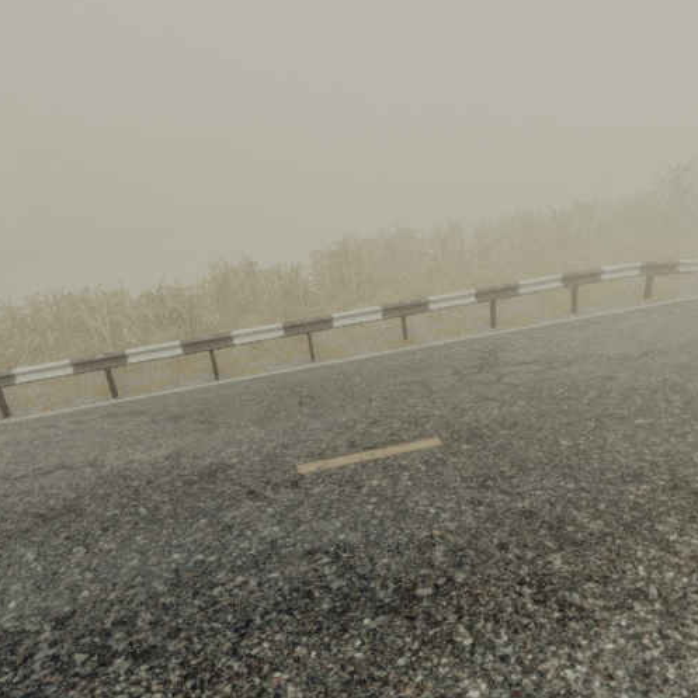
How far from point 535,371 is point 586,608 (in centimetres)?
418

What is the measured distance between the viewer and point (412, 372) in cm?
782

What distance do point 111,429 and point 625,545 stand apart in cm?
698

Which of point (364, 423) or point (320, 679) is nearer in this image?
point (320, 679)

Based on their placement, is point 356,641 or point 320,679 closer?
point 320,679

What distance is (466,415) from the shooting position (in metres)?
6.17

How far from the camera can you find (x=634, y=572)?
3.71 m

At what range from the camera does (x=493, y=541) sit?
4.13m

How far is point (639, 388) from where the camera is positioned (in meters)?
6.25

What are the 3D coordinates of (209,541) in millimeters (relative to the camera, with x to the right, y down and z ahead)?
(-1374, 1875, 4551)

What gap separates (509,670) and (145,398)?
7303 mm

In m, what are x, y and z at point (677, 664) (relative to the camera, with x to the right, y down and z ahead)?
(2.11, 2.02, 3.08)

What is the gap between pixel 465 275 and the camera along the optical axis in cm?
1335

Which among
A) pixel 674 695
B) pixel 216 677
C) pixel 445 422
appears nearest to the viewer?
pixel 674 695

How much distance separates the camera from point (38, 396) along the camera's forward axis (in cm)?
973

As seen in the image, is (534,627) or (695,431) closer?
(534,627)

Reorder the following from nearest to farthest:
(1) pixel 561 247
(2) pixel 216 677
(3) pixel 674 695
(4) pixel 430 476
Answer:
(3) pixel 674 695 → (2) pixel 216 677 → (4) pixel 430 476 → (1) pixel 561 247

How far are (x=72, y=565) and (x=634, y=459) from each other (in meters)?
5.78

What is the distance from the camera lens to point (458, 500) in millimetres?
4651

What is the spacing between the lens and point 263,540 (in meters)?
4.48
